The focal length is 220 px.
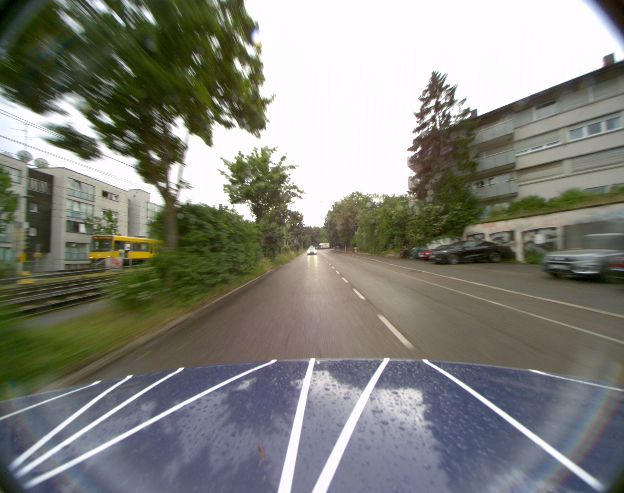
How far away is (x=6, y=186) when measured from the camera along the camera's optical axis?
61.1ft

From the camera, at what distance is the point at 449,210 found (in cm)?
1980

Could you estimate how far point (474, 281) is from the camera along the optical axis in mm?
9658

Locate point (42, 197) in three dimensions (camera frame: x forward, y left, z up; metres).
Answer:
(25.69, 31.70, 5.98)

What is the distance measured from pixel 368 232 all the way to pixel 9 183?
36.3 metres

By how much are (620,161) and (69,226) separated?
55.6 metres

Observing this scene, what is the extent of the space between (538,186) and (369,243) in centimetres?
1810

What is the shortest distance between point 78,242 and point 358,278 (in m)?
37.0

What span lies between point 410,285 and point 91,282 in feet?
57.1

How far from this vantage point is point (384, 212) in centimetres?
2621

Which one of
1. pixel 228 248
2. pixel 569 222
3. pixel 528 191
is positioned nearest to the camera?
pixel 228 248

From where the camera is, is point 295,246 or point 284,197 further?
point 295,246

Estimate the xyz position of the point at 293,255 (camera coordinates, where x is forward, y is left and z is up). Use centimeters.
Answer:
(3284, 292, -103)

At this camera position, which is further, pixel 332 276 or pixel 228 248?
pixel 332 276

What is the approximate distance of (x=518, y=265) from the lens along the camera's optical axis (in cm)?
1442

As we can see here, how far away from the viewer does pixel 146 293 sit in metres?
5.14

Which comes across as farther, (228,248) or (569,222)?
(569,222)

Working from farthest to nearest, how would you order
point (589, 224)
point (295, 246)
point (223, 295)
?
point (295, 246) > point (589, 224) > point (223, 295)

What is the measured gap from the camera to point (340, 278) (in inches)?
456

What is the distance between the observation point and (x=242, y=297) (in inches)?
297

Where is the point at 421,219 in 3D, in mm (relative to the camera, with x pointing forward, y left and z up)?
(21186, -10430, 2864)

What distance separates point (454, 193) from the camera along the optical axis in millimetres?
19788

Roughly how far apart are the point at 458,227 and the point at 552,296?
14393 millimetres
